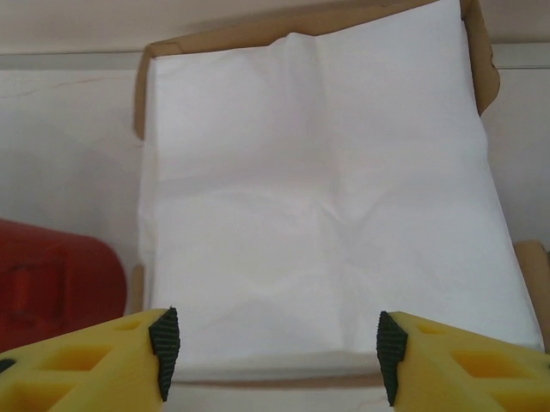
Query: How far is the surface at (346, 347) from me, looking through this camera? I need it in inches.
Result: 6.7 inches.
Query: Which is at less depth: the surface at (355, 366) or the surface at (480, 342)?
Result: The surface at (480, 342).
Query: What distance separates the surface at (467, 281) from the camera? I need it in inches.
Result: 6.8 inches.
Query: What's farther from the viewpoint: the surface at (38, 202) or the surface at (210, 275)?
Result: The surface at (38, 202).
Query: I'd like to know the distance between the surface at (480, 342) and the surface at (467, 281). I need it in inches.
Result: 4.5 inches.
